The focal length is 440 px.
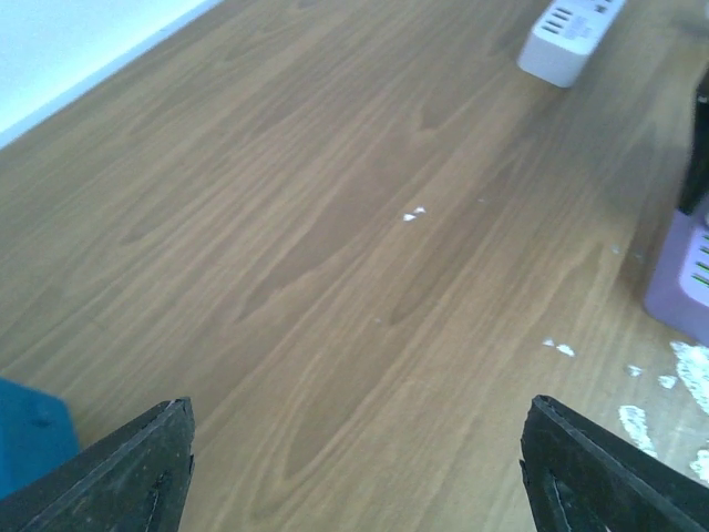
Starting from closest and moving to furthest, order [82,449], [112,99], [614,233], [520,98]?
[82,449], [614,233], [112,99], [520,98]

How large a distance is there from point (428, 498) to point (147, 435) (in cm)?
17.5

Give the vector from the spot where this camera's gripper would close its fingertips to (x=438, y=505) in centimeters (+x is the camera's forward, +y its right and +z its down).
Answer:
(11.6, 4.1, 8.1)

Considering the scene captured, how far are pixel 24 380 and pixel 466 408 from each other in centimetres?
23.6

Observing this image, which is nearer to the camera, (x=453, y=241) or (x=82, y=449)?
(x=82, y=449)

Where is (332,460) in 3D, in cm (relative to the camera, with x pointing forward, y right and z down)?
(21.8, -1.0, 9.5)

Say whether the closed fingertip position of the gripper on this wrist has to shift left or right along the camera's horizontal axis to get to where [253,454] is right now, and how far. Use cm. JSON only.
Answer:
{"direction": "left", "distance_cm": 5.1}

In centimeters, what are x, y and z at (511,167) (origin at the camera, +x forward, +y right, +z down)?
(31.3, 11.5, -7.4)

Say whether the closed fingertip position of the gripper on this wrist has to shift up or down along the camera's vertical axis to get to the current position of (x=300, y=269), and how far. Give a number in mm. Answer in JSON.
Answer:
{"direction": "up", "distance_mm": 35}

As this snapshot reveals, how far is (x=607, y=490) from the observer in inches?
2.53

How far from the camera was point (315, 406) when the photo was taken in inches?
9.04

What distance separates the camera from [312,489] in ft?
0.693

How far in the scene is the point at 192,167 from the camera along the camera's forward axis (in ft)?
0.981

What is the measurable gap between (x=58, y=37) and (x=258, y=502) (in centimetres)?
34.1

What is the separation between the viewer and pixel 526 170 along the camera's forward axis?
0.313 meters

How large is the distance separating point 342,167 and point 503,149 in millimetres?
121

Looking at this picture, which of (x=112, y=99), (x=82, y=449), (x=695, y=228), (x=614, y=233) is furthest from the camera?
(x=112, y=99)

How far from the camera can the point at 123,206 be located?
0.924 ft

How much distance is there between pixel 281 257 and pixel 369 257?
0.054 m

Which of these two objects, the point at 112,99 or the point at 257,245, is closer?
the point at 257,245

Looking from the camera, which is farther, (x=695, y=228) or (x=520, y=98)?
(x=520, y=98)

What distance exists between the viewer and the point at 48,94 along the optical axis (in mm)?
323

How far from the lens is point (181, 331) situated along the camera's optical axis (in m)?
0.245

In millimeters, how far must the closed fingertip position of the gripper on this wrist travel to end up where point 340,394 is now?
142

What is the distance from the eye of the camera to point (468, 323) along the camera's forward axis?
25.6 cm

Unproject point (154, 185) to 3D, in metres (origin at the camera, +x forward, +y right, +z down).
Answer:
(0.290, -0.133, -0.057)

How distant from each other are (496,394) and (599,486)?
0.179 m
